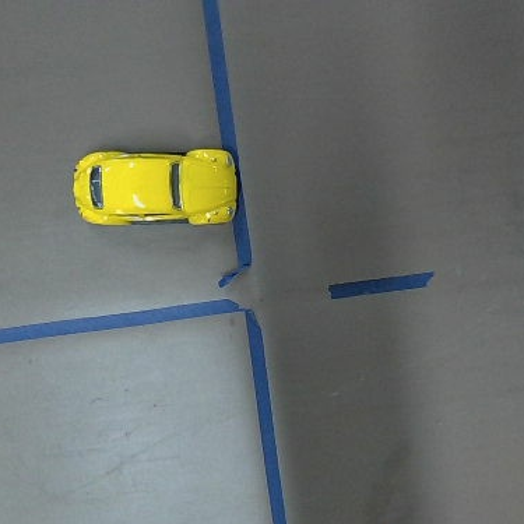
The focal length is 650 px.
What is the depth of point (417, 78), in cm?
43.6
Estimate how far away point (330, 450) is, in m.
0.481
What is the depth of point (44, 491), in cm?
47.9
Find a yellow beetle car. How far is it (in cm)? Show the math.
Position in the image: (120, 189)
Edges: (74, 187), (236, 187)
Size in pixels = 236 - 74 = 162 px
True size ≈ 10.4 cm
Depth = focal length · true size / size in pixels = 650 · 10.4 / 162 = 41.7 cm
